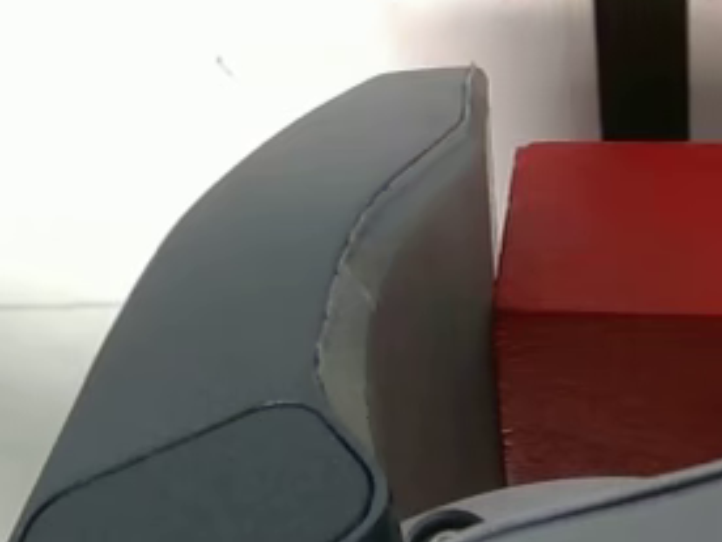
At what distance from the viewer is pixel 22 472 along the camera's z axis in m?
0.303

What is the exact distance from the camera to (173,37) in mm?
210

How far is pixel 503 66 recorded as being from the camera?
0.649 feet

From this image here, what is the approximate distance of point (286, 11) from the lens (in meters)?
0.201

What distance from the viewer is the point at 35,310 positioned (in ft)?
0.865

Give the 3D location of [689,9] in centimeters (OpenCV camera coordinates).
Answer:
(6.2, -4.9, 18.3)

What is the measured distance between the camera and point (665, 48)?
188 mm

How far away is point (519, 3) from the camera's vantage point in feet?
0.622

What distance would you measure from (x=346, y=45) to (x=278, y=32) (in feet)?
0.046

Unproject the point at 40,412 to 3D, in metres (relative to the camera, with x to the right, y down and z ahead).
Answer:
(-0.084, 0.037, 0.286)

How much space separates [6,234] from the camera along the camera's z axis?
0.250m

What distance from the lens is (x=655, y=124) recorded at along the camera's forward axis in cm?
19.9

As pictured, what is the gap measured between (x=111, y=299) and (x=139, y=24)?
0.247ft

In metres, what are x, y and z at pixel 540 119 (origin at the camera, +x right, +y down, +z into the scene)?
(0.036, -0.031, 0.203)
